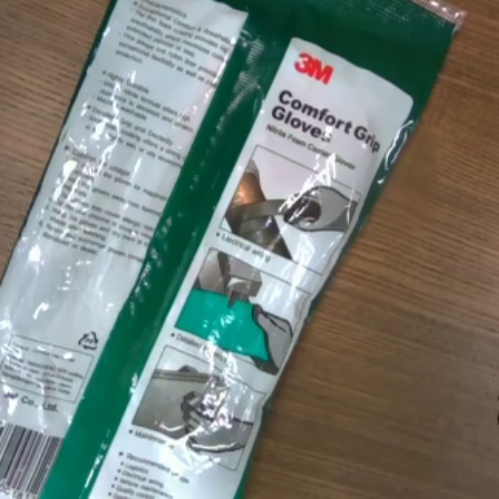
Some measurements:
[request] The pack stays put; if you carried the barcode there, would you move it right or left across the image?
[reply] Right
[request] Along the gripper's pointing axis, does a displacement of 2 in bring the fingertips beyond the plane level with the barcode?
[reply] No
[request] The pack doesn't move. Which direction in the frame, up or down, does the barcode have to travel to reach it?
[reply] Up
